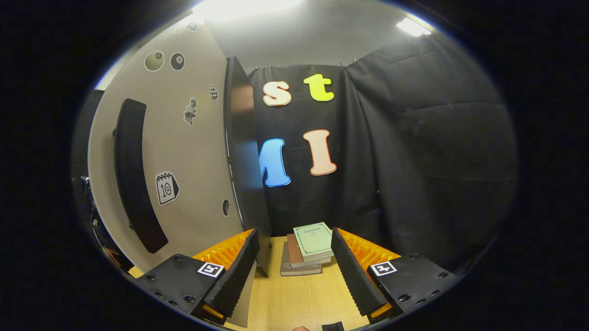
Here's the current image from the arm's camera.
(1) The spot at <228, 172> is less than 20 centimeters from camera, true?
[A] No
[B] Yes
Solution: A
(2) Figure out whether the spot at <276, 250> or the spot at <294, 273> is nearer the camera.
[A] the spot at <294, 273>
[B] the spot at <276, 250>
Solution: A
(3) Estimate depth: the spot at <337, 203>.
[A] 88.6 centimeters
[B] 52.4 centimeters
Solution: A
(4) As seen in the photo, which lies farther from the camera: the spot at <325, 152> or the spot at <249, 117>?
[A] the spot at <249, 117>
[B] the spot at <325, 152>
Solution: B
